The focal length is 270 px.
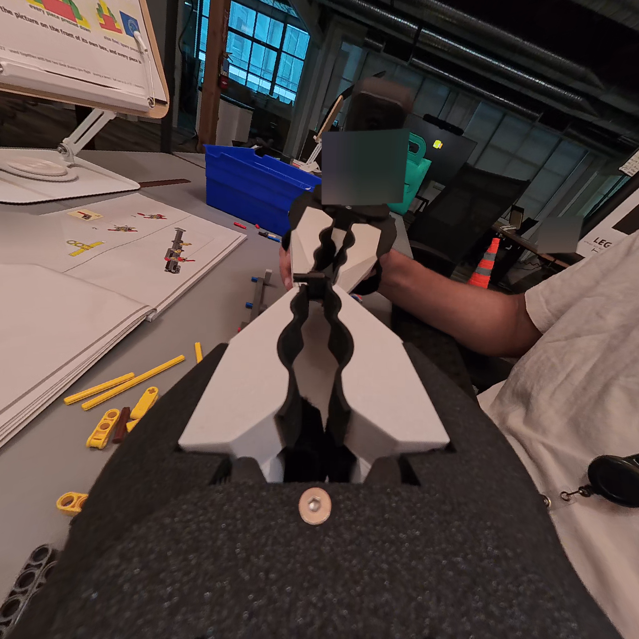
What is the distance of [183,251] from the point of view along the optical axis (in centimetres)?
36.0

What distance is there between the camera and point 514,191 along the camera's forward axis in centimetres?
106.3

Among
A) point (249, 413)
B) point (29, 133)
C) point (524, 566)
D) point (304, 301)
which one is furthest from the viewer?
point (29, 133)

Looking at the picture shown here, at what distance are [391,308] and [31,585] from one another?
0.433 metres

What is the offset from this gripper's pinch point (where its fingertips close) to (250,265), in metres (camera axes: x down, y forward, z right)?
(-0.066, 0.248, -0.103)

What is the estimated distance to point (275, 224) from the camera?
527 millimetres

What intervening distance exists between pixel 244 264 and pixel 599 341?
423 millimetres

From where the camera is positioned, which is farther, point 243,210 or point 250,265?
point 243,210

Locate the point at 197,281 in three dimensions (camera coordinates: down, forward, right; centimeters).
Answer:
(-4.6, 32.1, -14.7)

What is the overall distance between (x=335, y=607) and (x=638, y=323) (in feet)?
1.176

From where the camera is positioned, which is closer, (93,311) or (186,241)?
(93,311)

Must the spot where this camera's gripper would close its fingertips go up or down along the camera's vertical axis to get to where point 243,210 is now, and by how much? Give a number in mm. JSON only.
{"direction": "up", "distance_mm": 200}

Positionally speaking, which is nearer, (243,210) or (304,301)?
(304,301)

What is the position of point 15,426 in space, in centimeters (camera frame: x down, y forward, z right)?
(5.9, 14.9, -16.9)

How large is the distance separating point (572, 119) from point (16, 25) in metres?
7.582

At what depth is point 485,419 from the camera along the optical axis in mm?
70

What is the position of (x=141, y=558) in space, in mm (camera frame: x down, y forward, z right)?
(39, 43, -29)

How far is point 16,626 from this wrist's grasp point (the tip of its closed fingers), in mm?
135

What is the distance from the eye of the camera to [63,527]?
0.129 metres

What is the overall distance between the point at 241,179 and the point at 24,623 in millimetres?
553

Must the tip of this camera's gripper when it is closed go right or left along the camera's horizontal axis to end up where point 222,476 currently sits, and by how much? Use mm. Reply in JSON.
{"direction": "left", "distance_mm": 21}

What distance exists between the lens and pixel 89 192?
39.8 centimetres

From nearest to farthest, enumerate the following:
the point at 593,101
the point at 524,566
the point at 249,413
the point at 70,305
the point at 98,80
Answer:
the point at 524,566 < the point at 249,413 < the point at 70,305 < the point at 98,80 < the point at 593,101

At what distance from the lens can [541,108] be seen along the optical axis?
16.055 feet

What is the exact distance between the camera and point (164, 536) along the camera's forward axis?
0.150 ft

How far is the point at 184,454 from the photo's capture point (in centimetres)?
6.2

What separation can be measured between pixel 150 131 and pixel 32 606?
5.420 m
